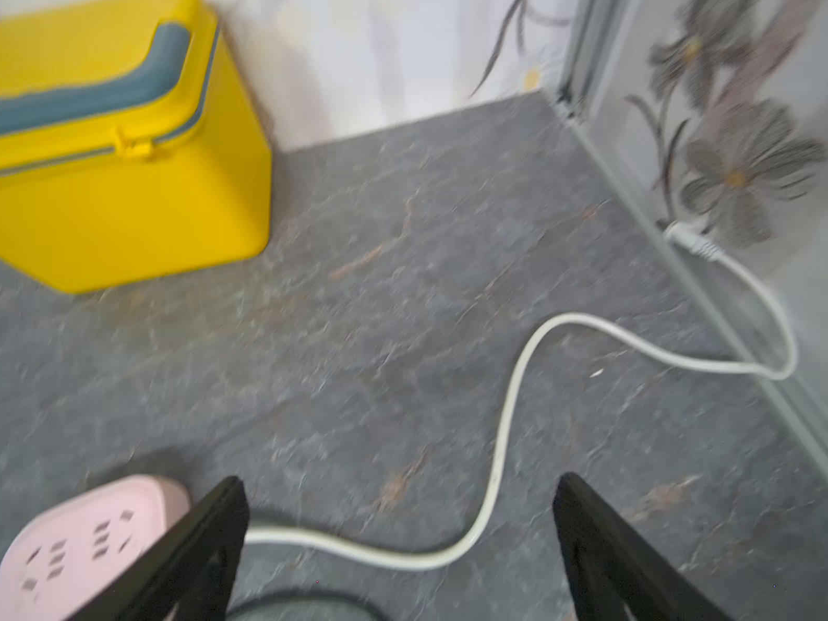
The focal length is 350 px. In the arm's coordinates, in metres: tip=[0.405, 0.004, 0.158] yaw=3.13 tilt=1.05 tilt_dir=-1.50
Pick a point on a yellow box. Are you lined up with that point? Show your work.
Yellow box: at (74, 139)
Where the gripper would land, going straight down: (426, 527)
Error right in the picture ≈ -0.200 m
Error up in the picture ≈ 0.182 m
Picture right, in the arm's axes = (cos(yaw), sin(yaw)) = (cos(3.13), sin(3.13)) = (-1.000, 0.012)
Picture up, in the arm's axes = (-sin(yaw), cos(yaw)) = (-0.012, -1.000)
Move = error right × picture right + error up × picture up = -0.200 × (-1.000, 0.012) + 0.182 × (-0.012, -1.000) = (0.198, -0.184) m
Goal = tip + move = (0.405, 0.004) + (0.198, -0.184) = (0.603, -0.180) m
Length of the move = √(0.198² + (-0.184)²) = 0.270 m
Lined up (within 0.02 m)? 0.270 ≥ 0.02, so no
